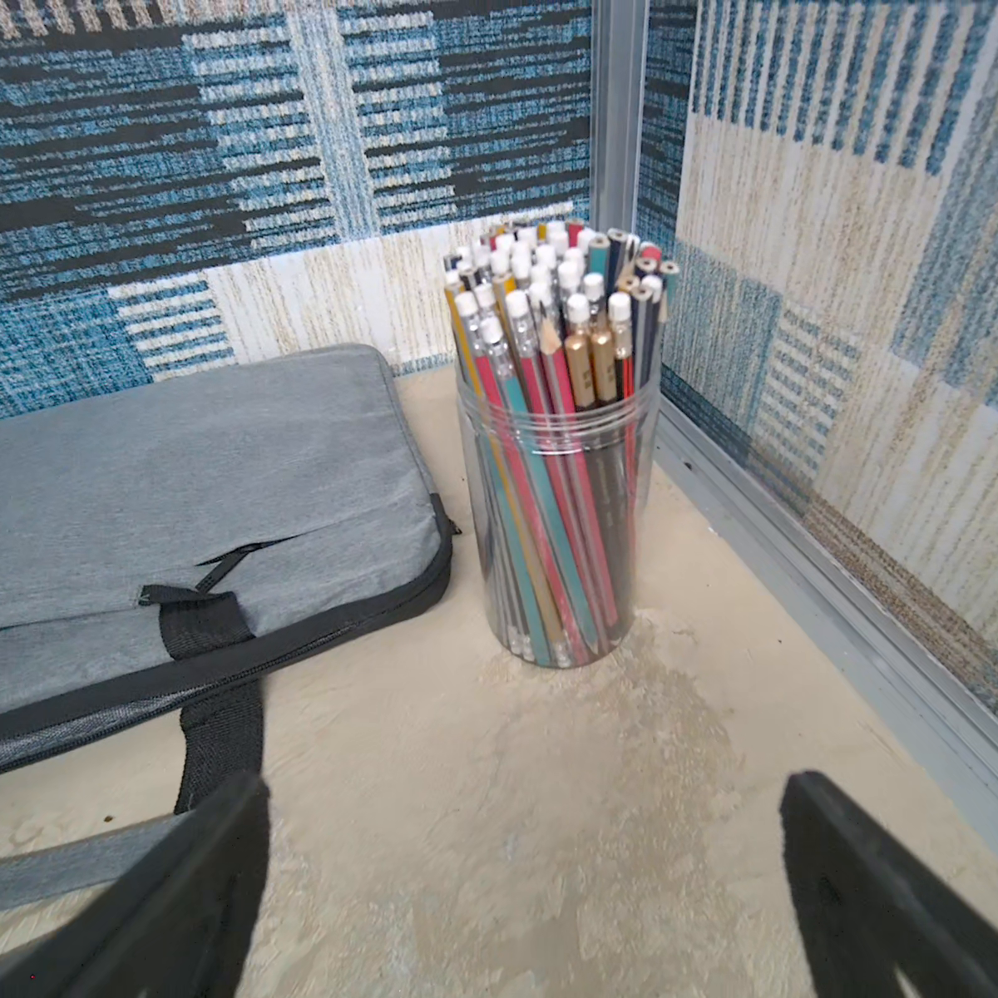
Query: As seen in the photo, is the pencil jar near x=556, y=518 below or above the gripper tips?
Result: above
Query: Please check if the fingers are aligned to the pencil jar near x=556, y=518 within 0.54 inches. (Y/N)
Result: N
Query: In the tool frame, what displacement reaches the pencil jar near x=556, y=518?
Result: right 0.4 inches; down 1.0 inches; forward 5.6 inches
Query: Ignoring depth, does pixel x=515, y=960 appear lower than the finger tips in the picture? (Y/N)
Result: Y
